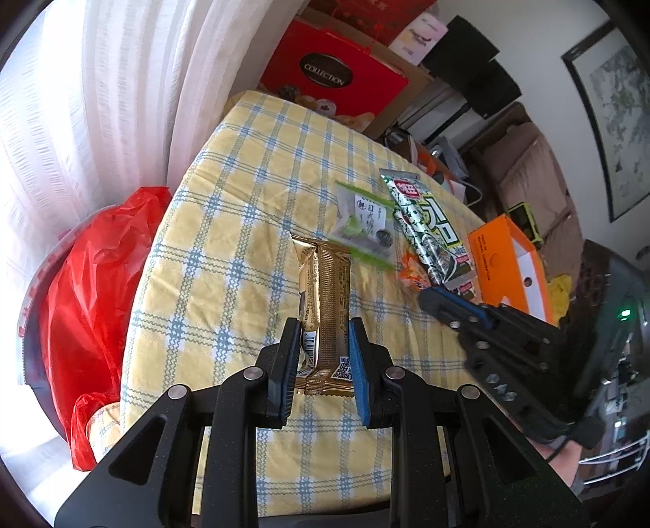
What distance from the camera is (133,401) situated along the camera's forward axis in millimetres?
95

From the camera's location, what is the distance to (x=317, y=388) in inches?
4.43

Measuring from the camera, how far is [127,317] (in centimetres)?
20.4

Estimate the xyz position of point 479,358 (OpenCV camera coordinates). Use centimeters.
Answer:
(9.1, 5.6, 11.7)

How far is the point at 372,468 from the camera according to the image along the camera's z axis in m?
0.14

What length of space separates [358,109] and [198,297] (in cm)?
54.7

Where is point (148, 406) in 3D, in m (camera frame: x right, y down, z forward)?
(-0.098, 0.081, 0.099)

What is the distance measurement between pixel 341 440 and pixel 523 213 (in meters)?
0.81

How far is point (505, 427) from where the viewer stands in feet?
0.15

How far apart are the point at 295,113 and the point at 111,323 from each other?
0.31 metres

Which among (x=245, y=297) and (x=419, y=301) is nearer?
(x=245, y=297)

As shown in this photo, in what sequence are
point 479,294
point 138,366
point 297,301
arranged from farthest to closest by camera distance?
point 479,294
point 297,301
point 138,366

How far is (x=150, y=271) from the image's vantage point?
0.432 feet

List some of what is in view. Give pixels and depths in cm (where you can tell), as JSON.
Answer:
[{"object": "red plastic bag", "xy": [94, 284]}, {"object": "gold snack packet", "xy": [325, 300], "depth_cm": 11.8}, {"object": "yellow checked tablecloth", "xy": [227, 252], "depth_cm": 15.8}]

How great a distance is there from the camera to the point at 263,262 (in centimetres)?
16.8

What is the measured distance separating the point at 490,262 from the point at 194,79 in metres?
0.43

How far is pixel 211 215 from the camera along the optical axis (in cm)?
16.3

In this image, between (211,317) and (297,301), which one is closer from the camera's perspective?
(211,317)
